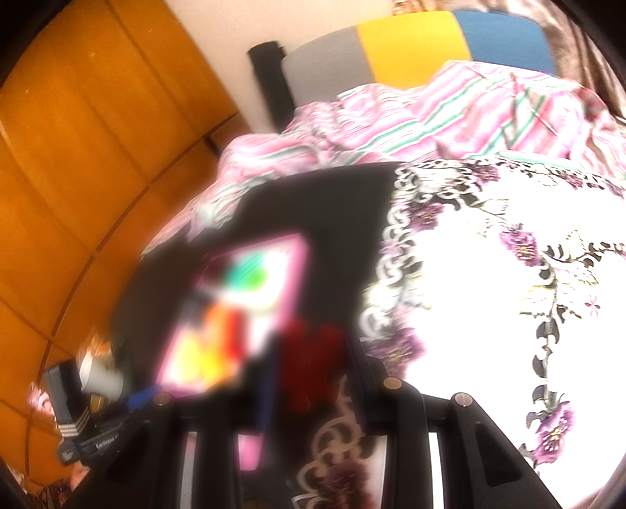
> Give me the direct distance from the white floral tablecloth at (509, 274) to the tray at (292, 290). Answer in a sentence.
Between the white floral tablecloth at (509, 274) and the tray at (292, 290), the distance is 0.256 m.
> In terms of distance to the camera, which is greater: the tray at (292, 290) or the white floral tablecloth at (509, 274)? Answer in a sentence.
Of the two, the tray at (292, 290) and the white floral tablecloth at (509, 274), the farther is the tray.
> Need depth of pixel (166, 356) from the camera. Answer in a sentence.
Seen from the camera, pixel (166, 356) lies at a depth of 0.301 m.
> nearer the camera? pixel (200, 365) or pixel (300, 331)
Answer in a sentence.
Of pixel (200, 365) and pixel (300, 331), the shallower in depth is pixel (300, 331).
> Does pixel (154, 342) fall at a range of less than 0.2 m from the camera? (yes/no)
No
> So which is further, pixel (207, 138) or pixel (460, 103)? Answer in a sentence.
Out of pixel (207, 138) and pixel (460, 103), the one further from the camera is pixel (207, 138).
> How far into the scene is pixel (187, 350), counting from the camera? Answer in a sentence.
The distance between the camera and pixel (187, 350) comes out to 0.288 m.
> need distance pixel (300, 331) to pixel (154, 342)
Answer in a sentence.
The real-world distance between pixel (300, 331) and pixel (154, 342) is approximately 0.430 m.
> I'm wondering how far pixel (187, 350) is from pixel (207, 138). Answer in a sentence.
As the crow flies, pixel (207, 138) to pixel (187, 350) is 1.189 m.
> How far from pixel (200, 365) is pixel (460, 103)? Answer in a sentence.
The straight-line distance between pixel (460, 103) and pixel (200, 365) is 0.799 m.
